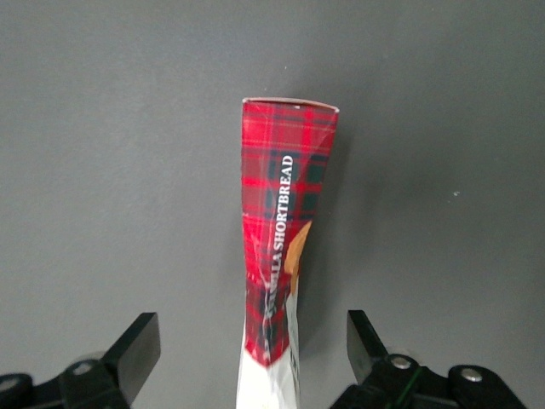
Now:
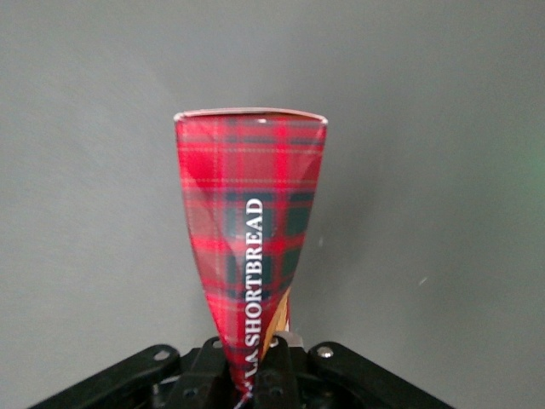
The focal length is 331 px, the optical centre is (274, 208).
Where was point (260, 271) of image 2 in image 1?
moved
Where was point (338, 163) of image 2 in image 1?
[330, 51]
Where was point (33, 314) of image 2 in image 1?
[31, 253]
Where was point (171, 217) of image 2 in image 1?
[144, 141]
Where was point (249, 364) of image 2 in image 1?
on the gripper
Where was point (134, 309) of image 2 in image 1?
[125, 244]
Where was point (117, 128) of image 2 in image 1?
[68, 44]
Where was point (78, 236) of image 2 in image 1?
[55, 170]
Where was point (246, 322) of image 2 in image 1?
moved
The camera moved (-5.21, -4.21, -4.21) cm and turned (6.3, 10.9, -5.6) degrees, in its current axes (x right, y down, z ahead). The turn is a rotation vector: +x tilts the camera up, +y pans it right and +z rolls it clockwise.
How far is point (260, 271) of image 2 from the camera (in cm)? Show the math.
Match in image 1: it moved, so can't triangulate
Estimated depth ≈ 9.0 cm
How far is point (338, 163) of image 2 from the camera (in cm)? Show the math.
Match in image 1: (330, 51)
Lens distortion: small
With the camera's turn undone = (330, 51) rotated by (-6.3, -10.9, 5.6) degrees = (278, 99)
Shift in y = 99 - 163 = -64 px
Pixels from centre = 99 - 208 = -109 px
Depth = (focal length · move down - pixels from centre · move ahead) / shift = (331 · (-4.21) - (-109) · (-4.21)) / (-64) = (-1393.51 - 458.89) / (-64) = -1852.4 / (-64) = 28.9 cm
